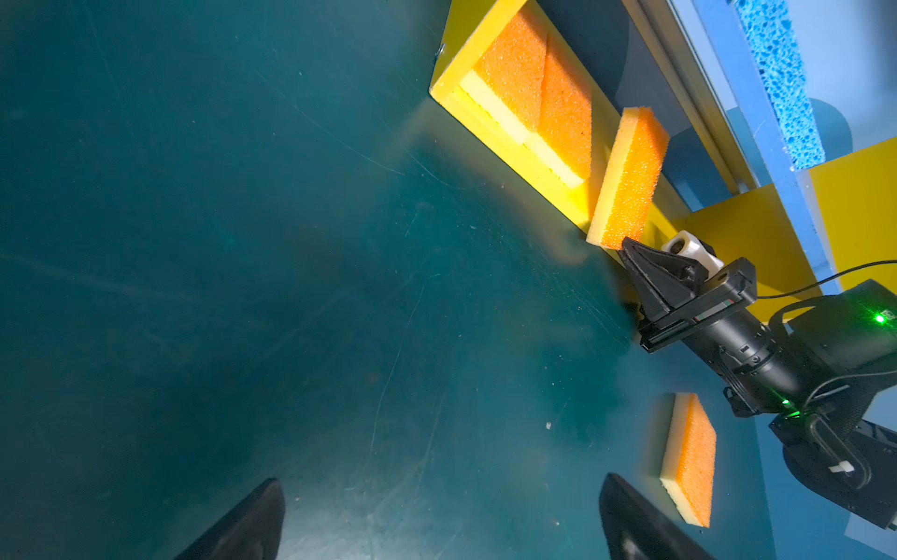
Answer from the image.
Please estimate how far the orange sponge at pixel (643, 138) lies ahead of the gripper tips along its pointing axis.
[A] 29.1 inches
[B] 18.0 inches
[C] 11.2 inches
C
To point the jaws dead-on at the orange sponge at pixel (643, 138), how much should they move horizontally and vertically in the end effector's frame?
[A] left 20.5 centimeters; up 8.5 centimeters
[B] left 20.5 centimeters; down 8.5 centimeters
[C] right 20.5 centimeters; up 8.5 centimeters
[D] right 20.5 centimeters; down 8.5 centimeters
C
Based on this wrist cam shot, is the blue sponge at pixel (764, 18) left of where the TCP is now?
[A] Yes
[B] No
B
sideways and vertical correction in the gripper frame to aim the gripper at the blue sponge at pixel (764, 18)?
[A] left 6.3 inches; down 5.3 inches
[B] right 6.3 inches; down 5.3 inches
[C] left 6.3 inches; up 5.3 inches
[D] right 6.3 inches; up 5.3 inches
D
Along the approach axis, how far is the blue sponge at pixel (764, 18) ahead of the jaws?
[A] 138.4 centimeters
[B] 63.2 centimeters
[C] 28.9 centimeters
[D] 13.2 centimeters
D
